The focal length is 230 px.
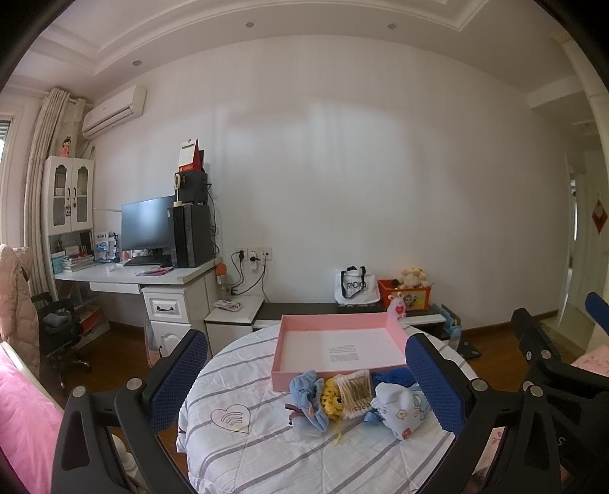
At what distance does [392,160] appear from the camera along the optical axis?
1684 mm

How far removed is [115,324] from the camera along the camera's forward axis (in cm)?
205.4

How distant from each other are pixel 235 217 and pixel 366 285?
1131 millimetres

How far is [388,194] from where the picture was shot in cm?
173.9

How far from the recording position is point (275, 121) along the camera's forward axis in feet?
5.396

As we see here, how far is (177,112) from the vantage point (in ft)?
5.313

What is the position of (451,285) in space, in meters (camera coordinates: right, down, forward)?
(1.243, 0.164, 1.869)

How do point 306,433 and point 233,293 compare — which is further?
point 233,293

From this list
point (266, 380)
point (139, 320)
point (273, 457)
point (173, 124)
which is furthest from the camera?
point (139, 320)

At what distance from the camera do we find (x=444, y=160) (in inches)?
65.39

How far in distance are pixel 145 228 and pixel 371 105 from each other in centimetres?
214.0

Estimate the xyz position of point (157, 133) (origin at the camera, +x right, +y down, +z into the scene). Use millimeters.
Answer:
(-1440, -1251, 1658)

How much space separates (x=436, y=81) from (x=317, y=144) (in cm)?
138.1

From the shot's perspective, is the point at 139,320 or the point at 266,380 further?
the point at 139,320

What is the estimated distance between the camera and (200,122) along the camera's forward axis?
1644 millimetres

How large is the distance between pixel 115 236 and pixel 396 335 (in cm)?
258.7

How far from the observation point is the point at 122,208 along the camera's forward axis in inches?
65.52

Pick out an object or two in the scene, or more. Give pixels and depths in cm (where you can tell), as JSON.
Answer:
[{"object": "round quilted table", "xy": [247, 448], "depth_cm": 24.3}, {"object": "printed cloth", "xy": [400, 410]}, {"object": "dark blue fabric", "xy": [392, 376]}, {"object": "light blue cloth", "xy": [304, 391]}, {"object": "pink box", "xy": [338, 326], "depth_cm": 59.7}]
